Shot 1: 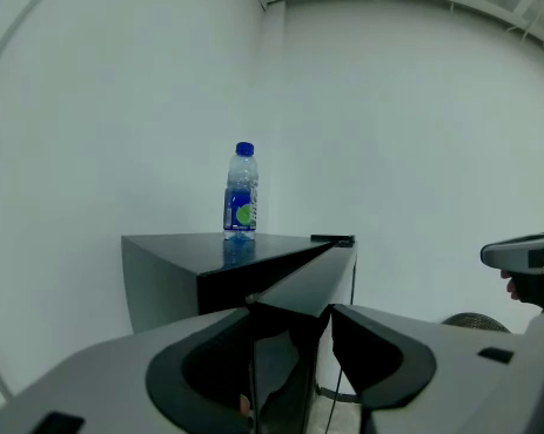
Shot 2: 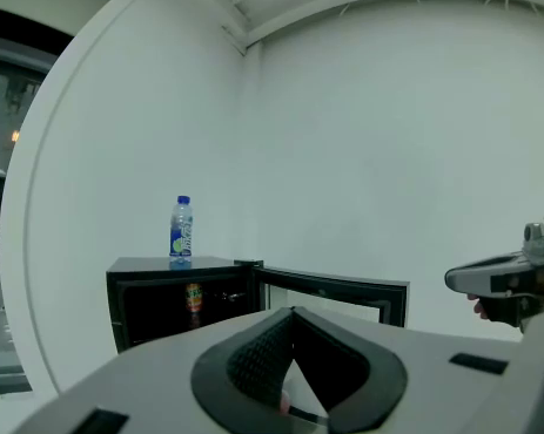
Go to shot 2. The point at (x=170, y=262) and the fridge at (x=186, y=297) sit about 140 mm from each other.
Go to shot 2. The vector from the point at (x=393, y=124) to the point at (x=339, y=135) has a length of 254 mm.
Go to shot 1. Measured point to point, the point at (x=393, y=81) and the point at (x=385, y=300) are 1081 mm apart.
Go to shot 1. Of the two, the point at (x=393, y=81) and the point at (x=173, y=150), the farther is the point at (x=393, y=81).
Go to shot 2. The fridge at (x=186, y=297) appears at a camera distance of 533 mm.
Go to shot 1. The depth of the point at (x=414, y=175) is 631 mm.
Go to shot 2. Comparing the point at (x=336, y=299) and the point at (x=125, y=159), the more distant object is the point at (x=125, y=159).
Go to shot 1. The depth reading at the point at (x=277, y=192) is 854 mm.
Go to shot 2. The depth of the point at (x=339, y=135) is 762 mm.
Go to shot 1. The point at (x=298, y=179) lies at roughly 820 mm from the camera.
